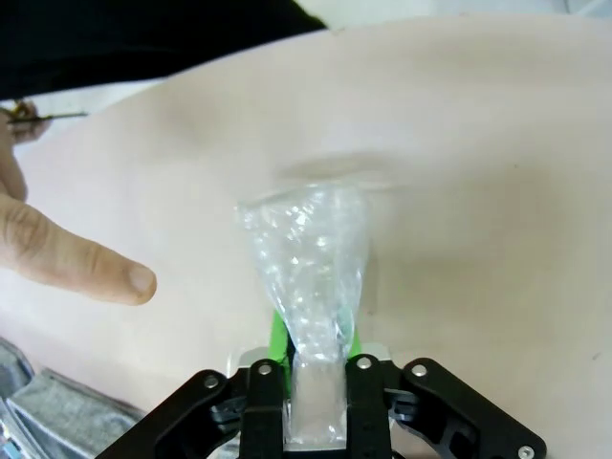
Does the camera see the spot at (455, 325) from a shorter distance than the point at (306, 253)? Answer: No.
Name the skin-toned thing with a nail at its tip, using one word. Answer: Finger
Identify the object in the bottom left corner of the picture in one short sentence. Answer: It is a piece of grey fabric.
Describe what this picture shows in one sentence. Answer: A black and green gripper holds a crumpled piece of clear bubble wrap over a pale surface, while a person's finger points in from the left.
